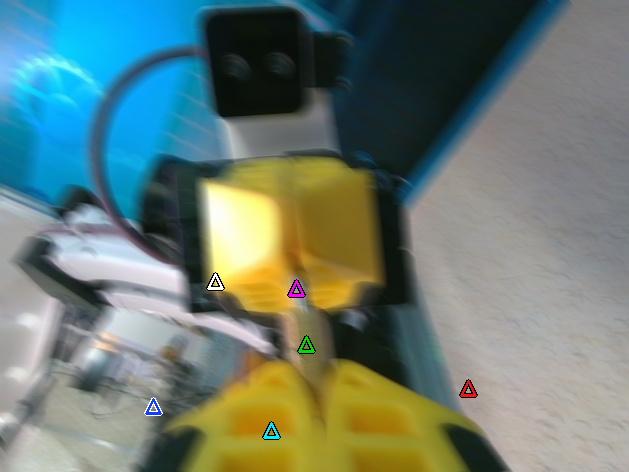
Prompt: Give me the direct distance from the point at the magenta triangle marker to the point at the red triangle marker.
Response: Roughly 31.4 centimeters

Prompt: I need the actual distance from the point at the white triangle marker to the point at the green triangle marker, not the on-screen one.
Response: Roughly 3.5 centimeters

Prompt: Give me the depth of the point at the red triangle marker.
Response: Roughly 34.5 centimeters

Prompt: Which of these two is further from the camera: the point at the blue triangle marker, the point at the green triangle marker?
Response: The point at the blue triangle marker

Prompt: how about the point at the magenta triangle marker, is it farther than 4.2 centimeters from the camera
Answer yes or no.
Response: Yes

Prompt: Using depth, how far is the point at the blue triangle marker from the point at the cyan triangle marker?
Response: Roughly 344.9 centimeters

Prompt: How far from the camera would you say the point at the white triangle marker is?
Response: Roughly 10.7 centimeters

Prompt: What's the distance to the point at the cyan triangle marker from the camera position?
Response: Roughly 7.3 centimeters

